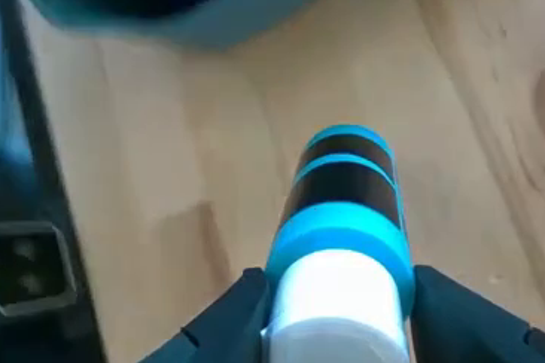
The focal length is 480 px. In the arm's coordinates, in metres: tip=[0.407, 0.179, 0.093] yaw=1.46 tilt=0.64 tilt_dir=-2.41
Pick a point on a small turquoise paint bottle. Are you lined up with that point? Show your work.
Small turquoise paint bottle: at (338, 238)
Where the gripper would land if lowered straight down: (346, 284)
Error right in the picture ≈ 0.006 m
Error up in the picture ≈ 0.011 m
Picture right, in the arm's axes = (cos(yaw), sin(yaw)) = (cos(1.46), sin(1.46)) = (0.111, 0.994)
Picture up, in the arm's axes = (-sin(yaw), cos(yaw)) = (-0.994, 0.111)
Move = error right · picture right + error up · picture up = 0.006 · (0.111, 0.994) + 0.011 · (-0.994, 0.111) = (-0.010, 0.007) m
New position = tip + move = (0.407, 0.179) + (-0.010, 0.007) = (0.397, 0.186) m
Distance to move = √((-0.010)² + 0.007²) = 0.012 m
Lined up (within 0.02 m)? 0.012 < 0.02, so yes
